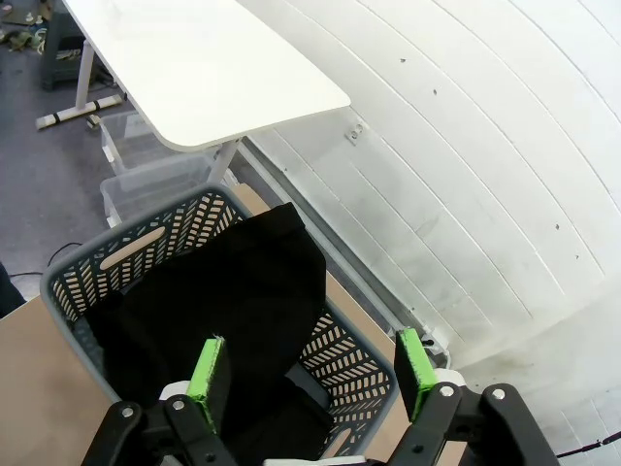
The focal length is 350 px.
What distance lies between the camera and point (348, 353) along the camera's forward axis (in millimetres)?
375

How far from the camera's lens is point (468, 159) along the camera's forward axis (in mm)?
1265

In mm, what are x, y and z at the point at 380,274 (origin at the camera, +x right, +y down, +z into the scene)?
(368, 206, 1787)

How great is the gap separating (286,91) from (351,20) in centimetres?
76.1

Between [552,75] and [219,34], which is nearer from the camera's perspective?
[219,34]

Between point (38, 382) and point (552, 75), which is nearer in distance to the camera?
point (38, 382)

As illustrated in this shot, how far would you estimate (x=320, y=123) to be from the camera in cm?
160.4

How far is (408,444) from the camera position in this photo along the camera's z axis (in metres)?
0.08

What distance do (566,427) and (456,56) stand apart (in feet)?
6.67

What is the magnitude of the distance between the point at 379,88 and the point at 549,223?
2.897 ft

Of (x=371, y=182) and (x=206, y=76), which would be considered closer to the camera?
(x=206, y=76)

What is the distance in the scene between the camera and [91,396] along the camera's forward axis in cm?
29.3

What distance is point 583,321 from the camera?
3.885ft

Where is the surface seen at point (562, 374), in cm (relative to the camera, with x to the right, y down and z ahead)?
(126.4, 69.9, 133.2)

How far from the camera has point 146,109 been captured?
0.55 m

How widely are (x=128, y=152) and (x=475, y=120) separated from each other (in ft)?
4.97

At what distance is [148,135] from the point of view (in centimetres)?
160.9

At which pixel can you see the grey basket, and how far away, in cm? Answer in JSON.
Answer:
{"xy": [126, 251], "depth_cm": 31.9}
